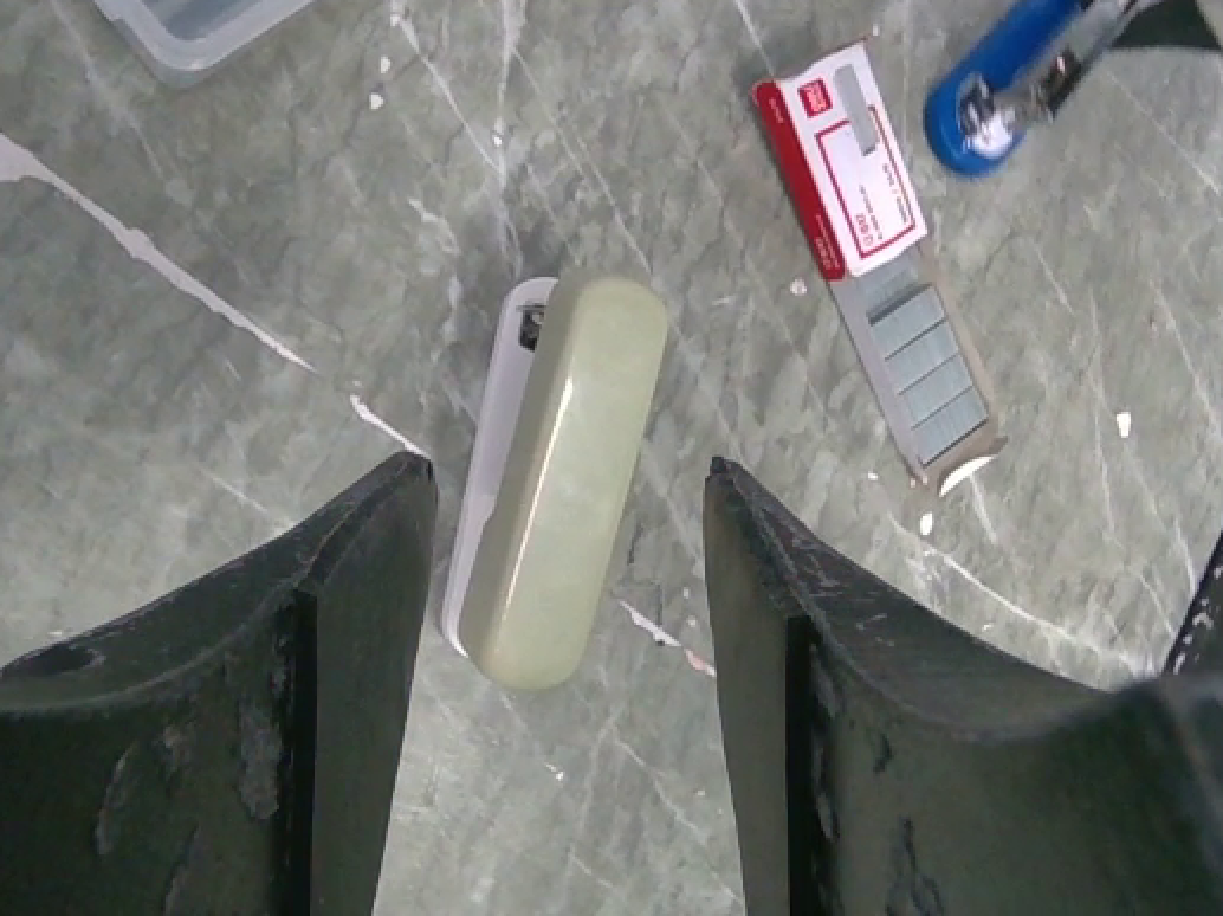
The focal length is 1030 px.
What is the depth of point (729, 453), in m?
0.320
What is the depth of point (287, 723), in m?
0.084
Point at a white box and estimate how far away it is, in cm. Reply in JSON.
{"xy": [838, 169], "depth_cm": 32.0}
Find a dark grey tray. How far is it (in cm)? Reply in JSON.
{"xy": [926, 365], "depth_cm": 34.7}
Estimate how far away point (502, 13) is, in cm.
29.6
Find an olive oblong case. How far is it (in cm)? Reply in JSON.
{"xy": [573, 422], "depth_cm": 24.4}
